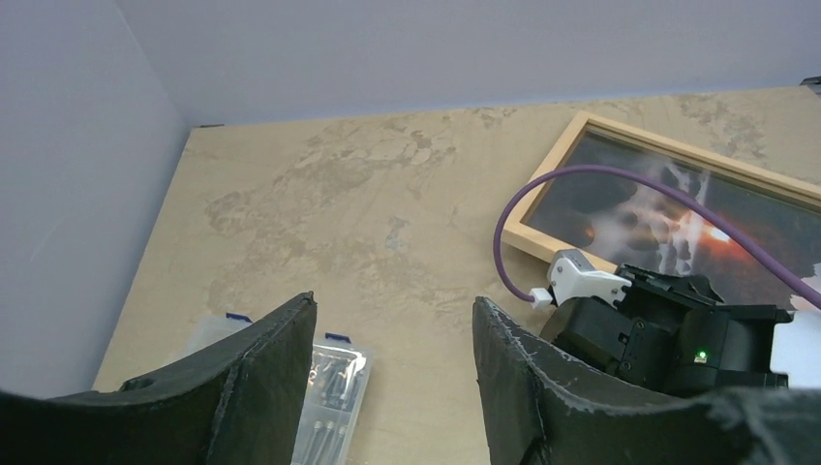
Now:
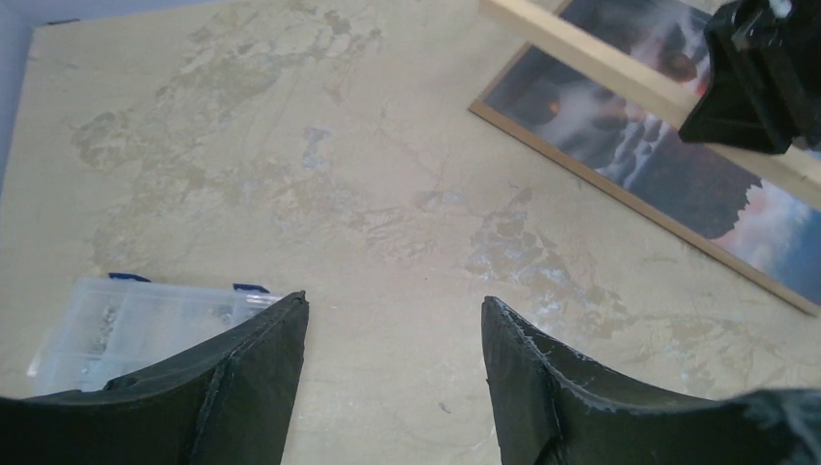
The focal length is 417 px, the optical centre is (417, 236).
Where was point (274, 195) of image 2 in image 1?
[360, 267]
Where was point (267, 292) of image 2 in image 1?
[350, 343]
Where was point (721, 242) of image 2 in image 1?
hidden
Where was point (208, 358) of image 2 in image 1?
on the gripper
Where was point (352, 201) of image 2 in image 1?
[425, 279]
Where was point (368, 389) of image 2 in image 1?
[428, 444]
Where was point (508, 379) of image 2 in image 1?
on the gripper
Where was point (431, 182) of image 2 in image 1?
[492, 270]
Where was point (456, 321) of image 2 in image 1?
hidden
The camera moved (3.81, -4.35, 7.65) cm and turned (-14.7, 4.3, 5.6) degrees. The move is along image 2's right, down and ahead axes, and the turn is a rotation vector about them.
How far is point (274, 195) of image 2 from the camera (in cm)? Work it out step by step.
Match in image 1: (360, 267)
Lens distortion: small
Without the rotation = (360, 267) rotated by (14.7, -4.3, -5.6) degrees = (325, 166)
Shift in x = 325 − 274 = 51 px
Pixels from centre = 325 − 417 = -92 px
Depth = (focal length × move right − pixels from centre × move ahead) / shift = (417 × 3.81 − (-92) × 7.65) / 51 = (1588.77 − (-703.8)) / 51 = 2292.57 / 51 = 45.0 cm
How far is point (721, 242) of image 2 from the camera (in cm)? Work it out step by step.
Match in image 1: hidden, so can't triangulate
Estimated depth ≈ 41.8 cm
